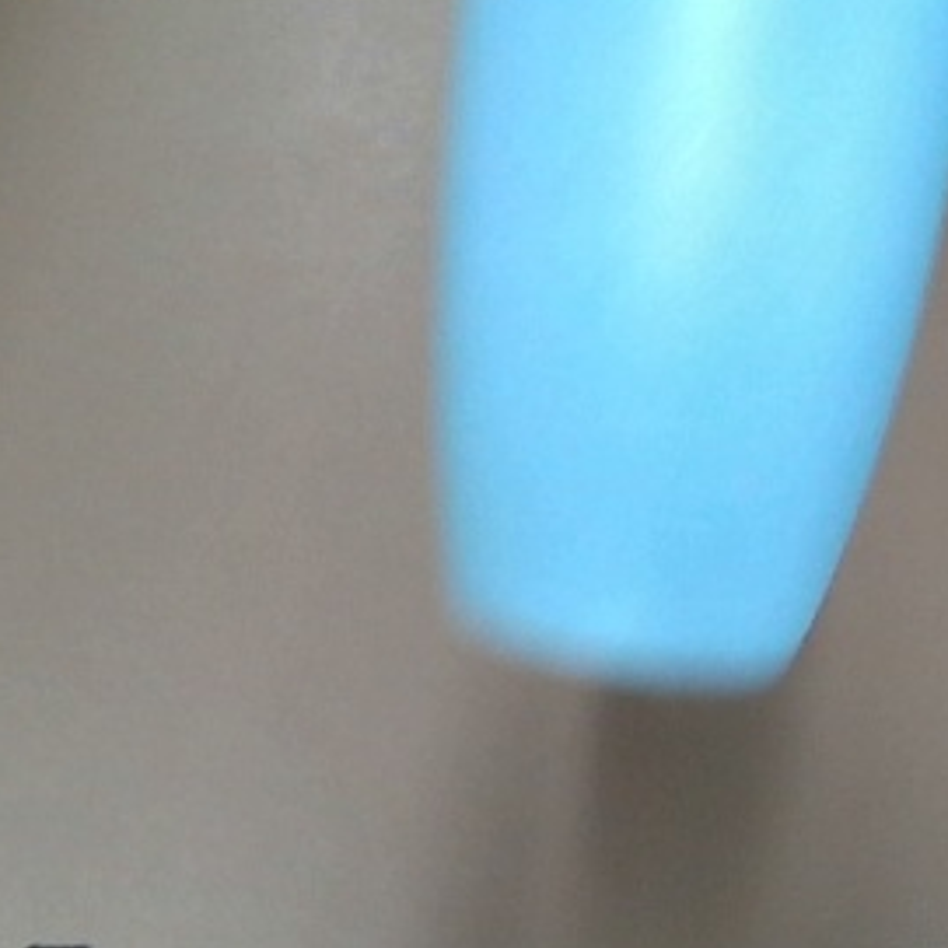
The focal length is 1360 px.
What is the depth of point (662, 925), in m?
0.534
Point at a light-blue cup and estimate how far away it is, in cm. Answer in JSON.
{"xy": [722, 15], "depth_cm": 23.2}
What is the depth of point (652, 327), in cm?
24.5
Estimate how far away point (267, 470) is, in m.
0.581
